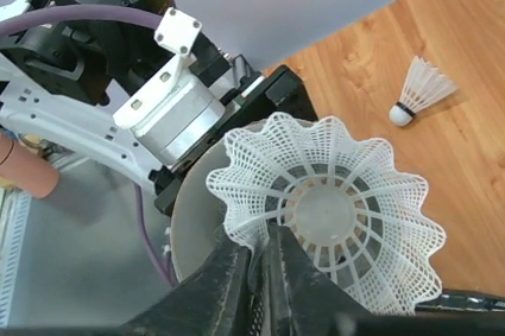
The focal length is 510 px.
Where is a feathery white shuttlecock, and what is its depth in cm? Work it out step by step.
Pixel: (429, 86)
Edges: (390, 119), (438, 70)
Size in the image = √((438 - 390)² + (119 - 70)²) = 69 px
Physical size ≈ 7.8 cm
Distance from the camera = focal length × physical size / size in the image = 510 × 7.8 / 69 = 57.7 cm
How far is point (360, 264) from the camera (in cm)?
15.7
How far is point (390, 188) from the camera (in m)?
0.158
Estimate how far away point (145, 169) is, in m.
0.551
